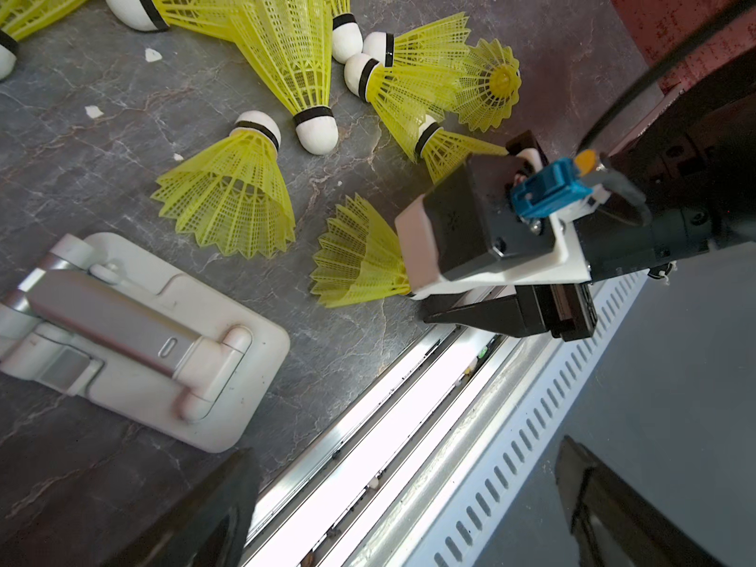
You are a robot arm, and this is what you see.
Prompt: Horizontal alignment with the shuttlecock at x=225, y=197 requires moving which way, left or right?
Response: left

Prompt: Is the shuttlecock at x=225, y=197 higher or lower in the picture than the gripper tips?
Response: higher

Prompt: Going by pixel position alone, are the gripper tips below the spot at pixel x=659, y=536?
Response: no

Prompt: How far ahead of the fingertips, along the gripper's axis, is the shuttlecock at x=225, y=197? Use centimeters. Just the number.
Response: 12.4

